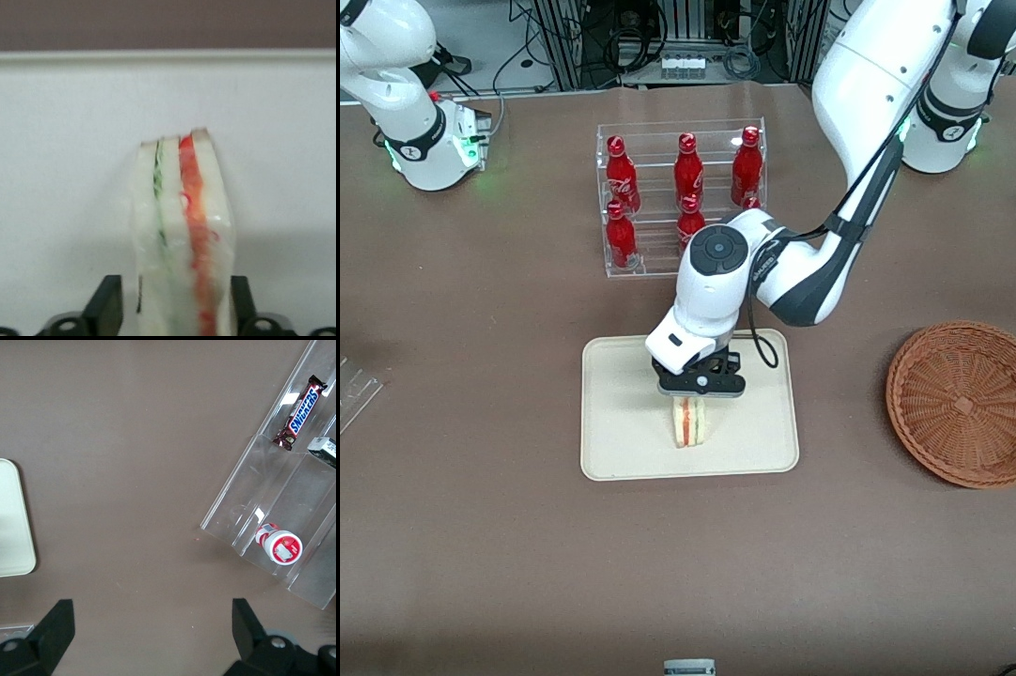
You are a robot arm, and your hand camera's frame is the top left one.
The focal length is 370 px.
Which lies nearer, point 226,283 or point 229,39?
point 226,283

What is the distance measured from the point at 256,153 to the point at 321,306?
0.379 ft

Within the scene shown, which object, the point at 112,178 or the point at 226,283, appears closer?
the point at 226,283

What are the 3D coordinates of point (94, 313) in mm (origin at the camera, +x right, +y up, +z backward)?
(-25, -50, -127)

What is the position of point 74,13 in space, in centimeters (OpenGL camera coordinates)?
(-6.1, 10.3, -25.2)

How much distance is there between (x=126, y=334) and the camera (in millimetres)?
241

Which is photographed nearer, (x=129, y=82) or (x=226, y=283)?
(x=226, y=283)

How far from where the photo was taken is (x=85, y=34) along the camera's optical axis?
0.825 feet

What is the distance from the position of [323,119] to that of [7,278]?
0.24 metres

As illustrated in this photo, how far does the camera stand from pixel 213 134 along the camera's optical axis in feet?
0.81

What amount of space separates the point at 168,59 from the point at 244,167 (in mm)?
89

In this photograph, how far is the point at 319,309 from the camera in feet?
0.79

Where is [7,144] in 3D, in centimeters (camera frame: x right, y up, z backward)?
(-10.2, 1.5, -24.4)

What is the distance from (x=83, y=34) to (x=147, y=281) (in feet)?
0.56

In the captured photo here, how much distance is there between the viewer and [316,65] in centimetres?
25.1

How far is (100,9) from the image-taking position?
9.93 inches

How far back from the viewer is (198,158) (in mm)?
205

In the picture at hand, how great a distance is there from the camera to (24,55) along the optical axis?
0.808 ft

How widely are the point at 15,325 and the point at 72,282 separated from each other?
0.04m

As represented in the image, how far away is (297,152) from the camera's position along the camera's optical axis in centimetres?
24.7

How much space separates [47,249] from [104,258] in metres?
0.04
